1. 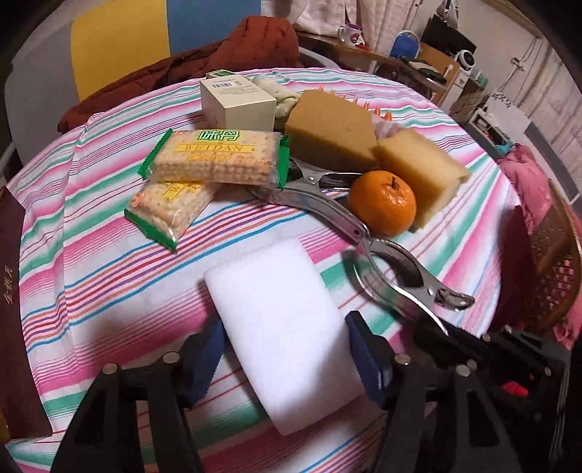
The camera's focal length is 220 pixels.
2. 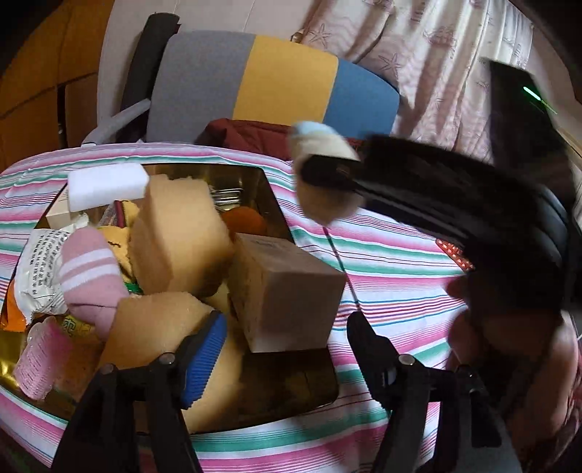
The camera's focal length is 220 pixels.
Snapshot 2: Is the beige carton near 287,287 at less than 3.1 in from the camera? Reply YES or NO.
NO
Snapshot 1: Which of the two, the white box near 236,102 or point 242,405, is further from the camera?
The white box near 236,102 is the farther one.
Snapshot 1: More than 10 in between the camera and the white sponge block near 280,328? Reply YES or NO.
NO
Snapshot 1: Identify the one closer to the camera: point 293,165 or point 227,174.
Pretty sure it's point 227,174.
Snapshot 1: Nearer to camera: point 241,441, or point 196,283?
Point 241,441 sits closer.
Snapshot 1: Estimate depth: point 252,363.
I'd estimate 3.8 in.
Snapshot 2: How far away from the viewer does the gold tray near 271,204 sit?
9.2 in, roughly.
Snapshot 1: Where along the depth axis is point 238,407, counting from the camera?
Point 238,407 sits about 3.9 in away.
